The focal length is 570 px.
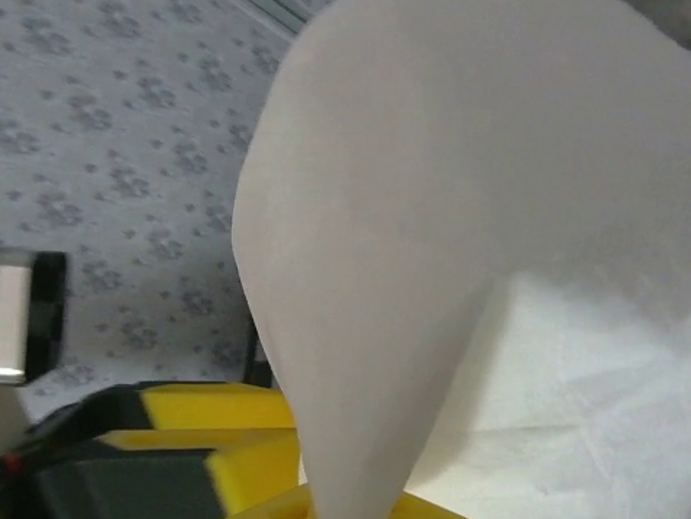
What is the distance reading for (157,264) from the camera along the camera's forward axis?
70.0 cm

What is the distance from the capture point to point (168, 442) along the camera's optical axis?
0.528 feet

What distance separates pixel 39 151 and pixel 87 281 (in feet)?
0.495

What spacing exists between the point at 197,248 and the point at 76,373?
0.697 ft

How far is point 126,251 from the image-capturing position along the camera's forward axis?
2.214 ft

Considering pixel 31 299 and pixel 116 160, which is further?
pixel 116 160

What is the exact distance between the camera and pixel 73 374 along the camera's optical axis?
634 millimetres

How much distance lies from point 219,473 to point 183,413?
0.079 meters

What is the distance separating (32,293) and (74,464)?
0.056 m

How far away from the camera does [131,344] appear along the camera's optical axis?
679 millimetres

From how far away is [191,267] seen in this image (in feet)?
2.403

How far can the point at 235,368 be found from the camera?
781 mm

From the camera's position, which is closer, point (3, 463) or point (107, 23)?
point (3, 463)

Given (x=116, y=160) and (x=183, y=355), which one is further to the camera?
(x=183, y=355)

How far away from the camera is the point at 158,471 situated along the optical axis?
0.149 meters

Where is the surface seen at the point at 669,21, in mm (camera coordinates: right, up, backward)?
(269, 198, -486)

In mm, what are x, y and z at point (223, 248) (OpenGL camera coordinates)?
(-164, 14, -763)
